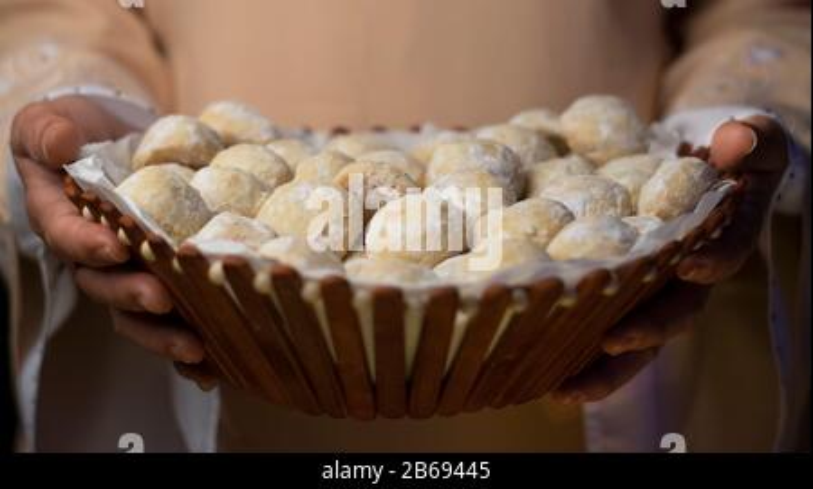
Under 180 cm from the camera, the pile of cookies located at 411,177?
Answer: yes
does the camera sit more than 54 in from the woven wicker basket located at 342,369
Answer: no
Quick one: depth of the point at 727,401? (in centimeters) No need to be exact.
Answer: 107 cm
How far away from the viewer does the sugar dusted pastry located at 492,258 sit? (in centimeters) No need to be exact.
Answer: 69 cm
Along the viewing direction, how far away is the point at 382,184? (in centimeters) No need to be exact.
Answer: 76 cm
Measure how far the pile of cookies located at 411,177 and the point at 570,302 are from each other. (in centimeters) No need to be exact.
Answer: 15 cm
